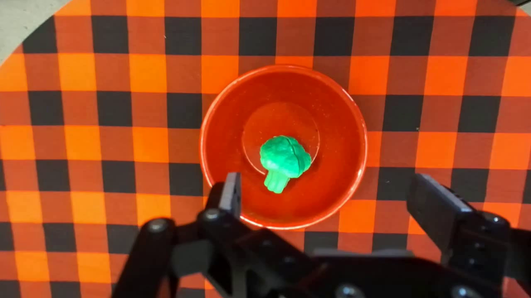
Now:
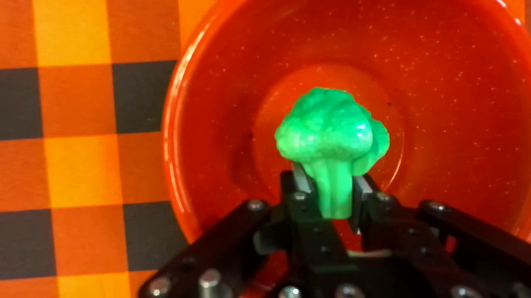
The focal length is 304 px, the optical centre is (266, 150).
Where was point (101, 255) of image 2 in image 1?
[157, 185]
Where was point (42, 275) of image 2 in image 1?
[129, 191]
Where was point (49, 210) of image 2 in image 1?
[133, 161]
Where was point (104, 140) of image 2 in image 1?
[161, 130]
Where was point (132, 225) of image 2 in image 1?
[173, 172]
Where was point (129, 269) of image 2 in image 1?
[170, 193]
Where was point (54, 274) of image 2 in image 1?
[135, 192]
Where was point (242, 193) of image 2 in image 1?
[225, 164]
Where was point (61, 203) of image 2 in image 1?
[139, 158]
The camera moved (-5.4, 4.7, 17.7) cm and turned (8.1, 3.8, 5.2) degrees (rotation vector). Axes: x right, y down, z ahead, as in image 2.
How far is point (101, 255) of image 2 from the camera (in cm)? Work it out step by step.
Same point in image 1: (157, 185)
Lens distortion: small
Corrected for the turn = (157, 185) rotated by (-8.1, -3.8, -5.2) degrees = (136, 242)
Parallax in x = 136 - 101 = 35 px
Pixels from centre = 136 - 266 = -130 px
Depth = (focal length × move right - pixels from centre × move ahead) / parallax = (304 × (-5.4) - (-130) × 17.7) / 35 = (-1641.6 - (-2301)) / 35 = 659.4 / 35 = 18.8 cm
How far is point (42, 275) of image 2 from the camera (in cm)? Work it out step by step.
Same point in image 1: (129, 191)
Lens distortion: small
Corrected for the turn = (129, 191) rotated by (-8.1, -3.8, -5.2) degrees = (105, 252)
Parallax in x = 105 - 42 = 63 px
Pixels from centre = 105 - 266 = -161 px
Depth = (focal length × move right - pixels from centre × move ahead) / parallax = (304 × (-5.4) - (-161) × 17.7) / 63 = (-1641.6 - (-2849.7)) / 63 = 1208.1 / 63 = 19.2 cm
